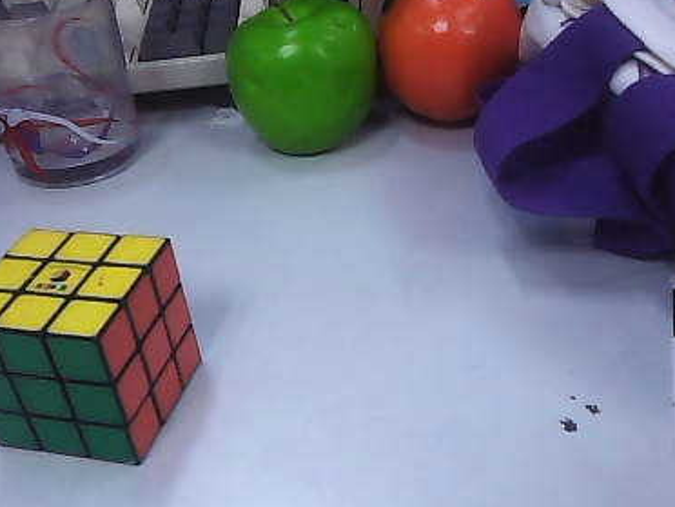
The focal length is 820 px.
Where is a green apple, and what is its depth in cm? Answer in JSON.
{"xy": [302, 59], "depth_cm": 40.8}
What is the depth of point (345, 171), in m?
0.432
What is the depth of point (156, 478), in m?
0.278
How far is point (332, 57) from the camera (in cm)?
41.0
